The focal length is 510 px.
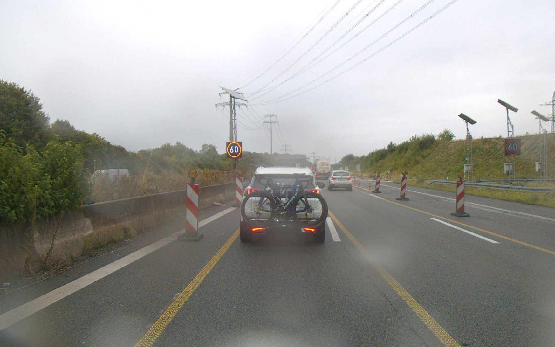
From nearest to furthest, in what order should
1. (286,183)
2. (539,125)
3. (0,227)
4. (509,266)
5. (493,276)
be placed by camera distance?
(0,227)
(493,276)
(509,266)
(286,183)
(539,125)

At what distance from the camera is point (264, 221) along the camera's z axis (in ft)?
32.0

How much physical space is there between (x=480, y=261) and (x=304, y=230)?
3.11 m

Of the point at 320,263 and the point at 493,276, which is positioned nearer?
the point at 493,276

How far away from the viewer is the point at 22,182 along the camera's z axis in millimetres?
7420

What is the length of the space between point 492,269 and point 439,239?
3.56 m

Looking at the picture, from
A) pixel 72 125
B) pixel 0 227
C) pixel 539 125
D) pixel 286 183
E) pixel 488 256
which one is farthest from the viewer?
pixel 72 125

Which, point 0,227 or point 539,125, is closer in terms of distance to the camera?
point 0,227

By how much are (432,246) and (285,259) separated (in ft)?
11.1

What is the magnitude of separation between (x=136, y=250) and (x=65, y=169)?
2131mm

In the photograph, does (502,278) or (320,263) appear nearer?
(502,278)

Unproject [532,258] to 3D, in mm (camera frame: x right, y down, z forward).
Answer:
(4546, 1443, 9041)

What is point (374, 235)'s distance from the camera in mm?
12099

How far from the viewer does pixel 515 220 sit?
16.0 meters

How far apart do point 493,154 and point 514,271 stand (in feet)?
234

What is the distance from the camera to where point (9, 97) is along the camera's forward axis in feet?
211

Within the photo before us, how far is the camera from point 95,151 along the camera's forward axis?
77.9 m

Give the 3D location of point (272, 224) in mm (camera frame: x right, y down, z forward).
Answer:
(-91, 902, 9569)

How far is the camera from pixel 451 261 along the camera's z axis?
28.1ft

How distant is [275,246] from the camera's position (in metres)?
9.64

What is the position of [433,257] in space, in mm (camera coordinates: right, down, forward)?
(2812, 1445, 9205)

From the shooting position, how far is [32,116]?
2582 inches

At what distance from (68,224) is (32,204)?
186cm
